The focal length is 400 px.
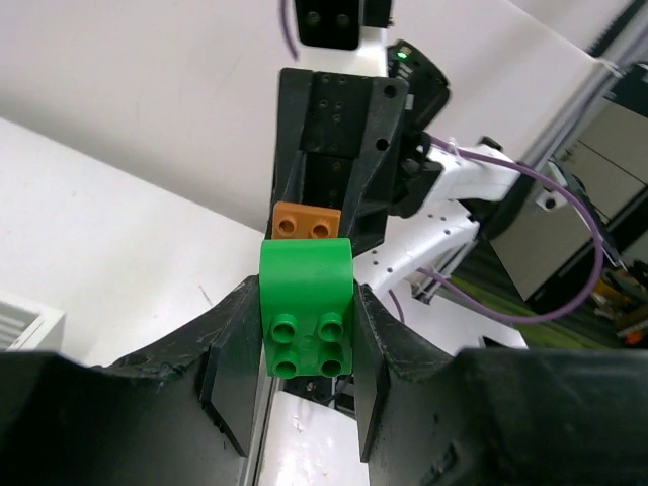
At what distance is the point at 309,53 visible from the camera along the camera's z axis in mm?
255

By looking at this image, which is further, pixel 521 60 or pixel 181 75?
pixel 181 75

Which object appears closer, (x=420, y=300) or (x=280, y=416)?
(x=280, y=416)

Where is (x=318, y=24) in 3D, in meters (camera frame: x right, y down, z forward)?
(-0.003, -0.136, 0.241)

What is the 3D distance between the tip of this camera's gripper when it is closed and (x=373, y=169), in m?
0.098

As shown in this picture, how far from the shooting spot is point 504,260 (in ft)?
12.309

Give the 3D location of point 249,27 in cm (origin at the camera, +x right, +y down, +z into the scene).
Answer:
(-12.3, -36.2, 65.3)

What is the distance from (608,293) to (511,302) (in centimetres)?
133.8

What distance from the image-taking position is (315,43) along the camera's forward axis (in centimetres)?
25.2

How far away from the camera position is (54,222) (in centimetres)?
58.4

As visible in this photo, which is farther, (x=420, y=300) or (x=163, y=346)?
(x=420, y=300)

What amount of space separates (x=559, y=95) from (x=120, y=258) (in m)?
0.763

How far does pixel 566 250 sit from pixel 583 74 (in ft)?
9.622

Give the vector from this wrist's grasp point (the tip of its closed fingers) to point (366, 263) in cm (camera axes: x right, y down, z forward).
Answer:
(6.3, 0.6, 39.0)

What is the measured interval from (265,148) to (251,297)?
67.9cm

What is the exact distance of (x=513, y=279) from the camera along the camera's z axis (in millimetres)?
3571

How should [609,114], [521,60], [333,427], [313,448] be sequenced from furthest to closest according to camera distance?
[609,114] → [521,60] → [333,427] → [313,448]

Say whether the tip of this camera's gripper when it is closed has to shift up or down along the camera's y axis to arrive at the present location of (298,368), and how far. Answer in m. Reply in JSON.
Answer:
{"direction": "down", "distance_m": 0.026}

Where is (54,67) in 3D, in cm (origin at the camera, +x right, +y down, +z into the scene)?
(-48.8, -32.4, 71.0)

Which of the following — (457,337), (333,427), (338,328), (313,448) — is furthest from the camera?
(457,337)

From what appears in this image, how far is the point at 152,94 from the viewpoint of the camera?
2.378 ft

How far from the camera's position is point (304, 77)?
23.8cm

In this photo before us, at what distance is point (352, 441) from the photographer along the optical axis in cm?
52.5

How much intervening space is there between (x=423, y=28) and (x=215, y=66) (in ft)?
1.169

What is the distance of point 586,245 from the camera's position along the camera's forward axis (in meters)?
3.027

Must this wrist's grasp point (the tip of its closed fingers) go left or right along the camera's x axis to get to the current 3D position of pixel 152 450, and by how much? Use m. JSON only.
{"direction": "left", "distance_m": 0.020}

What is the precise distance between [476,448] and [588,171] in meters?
3.851
